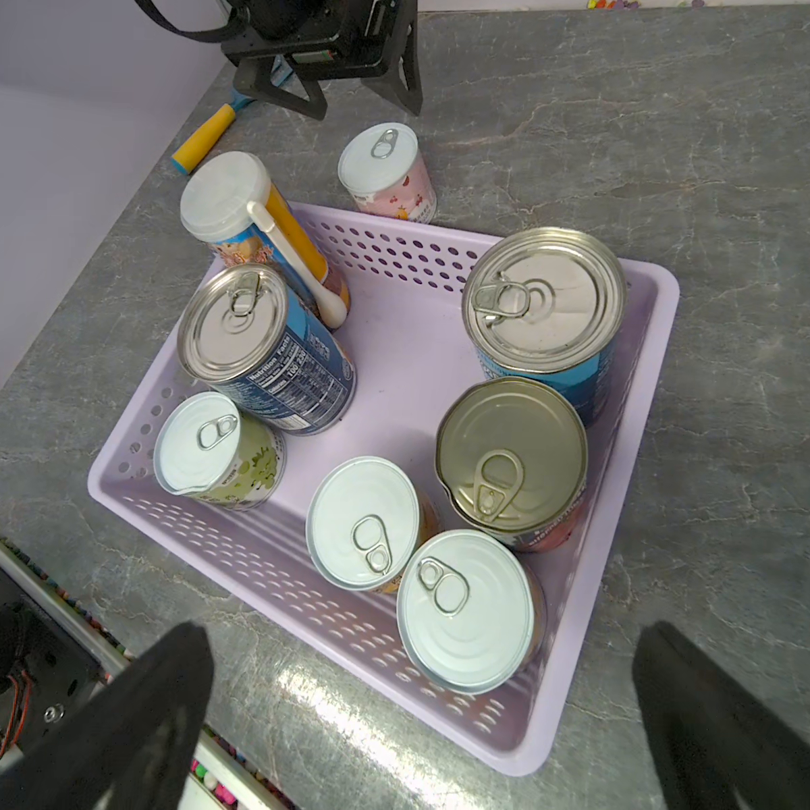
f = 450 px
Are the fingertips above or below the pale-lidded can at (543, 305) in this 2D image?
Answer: Below.
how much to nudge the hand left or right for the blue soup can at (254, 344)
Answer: Left: 105 mm.
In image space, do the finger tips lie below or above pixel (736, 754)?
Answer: Above.
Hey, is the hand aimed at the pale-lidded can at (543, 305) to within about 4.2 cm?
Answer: No.
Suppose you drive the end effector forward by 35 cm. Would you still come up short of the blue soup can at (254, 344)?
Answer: No.
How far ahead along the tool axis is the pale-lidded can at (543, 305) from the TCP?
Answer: Around 173 mm.
